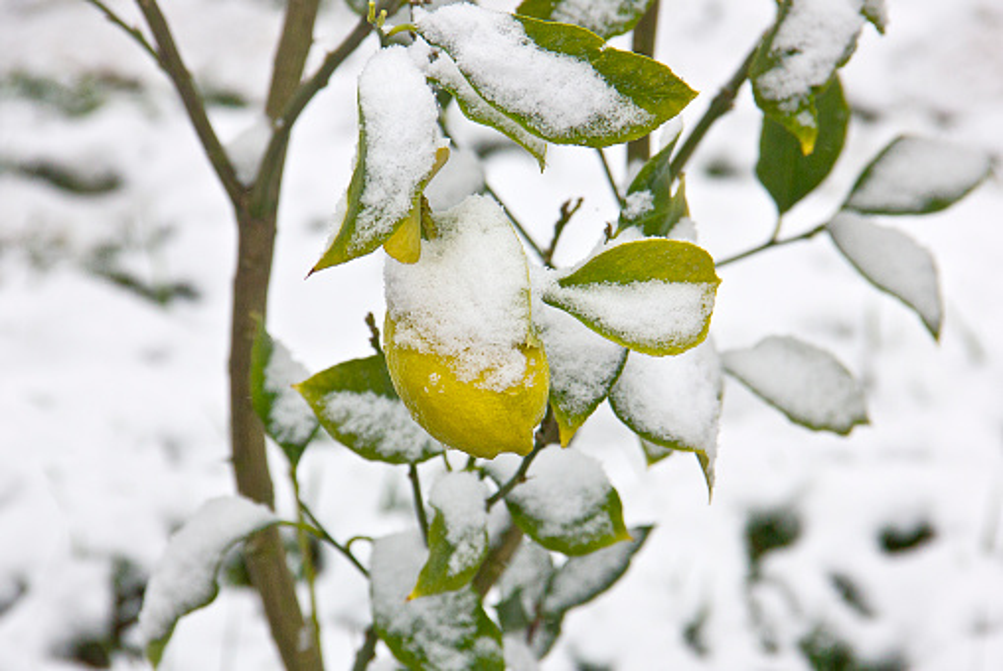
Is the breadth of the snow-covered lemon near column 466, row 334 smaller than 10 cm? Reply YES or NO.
YES
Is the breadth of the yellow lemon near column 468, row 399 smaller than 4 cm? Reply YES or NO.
NO
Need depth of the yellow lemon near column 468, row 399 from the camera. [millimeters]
roughly 544 mm
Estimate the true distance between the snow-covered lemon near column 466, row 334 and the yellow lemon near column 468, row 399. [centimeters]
roughly 2.6 cm
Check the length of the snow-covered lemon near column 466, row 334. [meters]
roughly 0.096 m
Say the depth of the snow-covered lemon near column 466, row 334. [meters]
roughly 0.535 m
